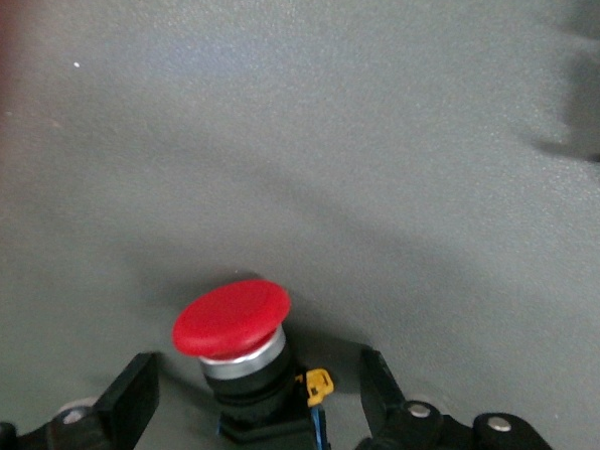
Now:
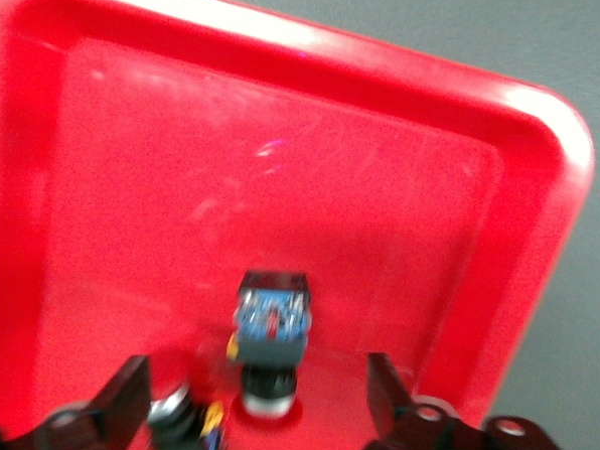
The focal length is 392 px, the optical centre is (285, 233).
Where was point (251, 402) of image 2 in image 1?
out of view
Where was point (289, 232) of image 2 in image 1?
out of view
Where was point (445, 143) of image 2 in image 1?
out of view
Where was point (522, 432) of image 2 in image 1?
on the gripper
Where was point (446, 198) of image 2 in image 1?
out of view
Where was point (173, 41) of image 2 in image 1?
out of view
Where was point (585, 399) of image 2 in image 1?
[254, 19]
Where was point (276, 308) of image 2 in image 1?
out of view
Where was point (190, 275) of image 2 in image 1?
out of view
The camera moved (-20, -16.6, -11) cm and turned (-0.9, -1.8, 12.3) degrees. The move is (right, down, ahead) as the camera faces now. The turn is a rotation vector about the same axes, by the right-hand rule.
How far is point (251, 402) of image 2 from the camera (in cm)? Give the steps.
Match in image 1: out of view, so can't triangulate
Depth ≈ 20.0 cm
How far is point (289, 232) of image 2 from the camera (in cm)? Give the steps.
Match in image 1: out of view, so can't triangulate
Depth ≈ 20.5 cm
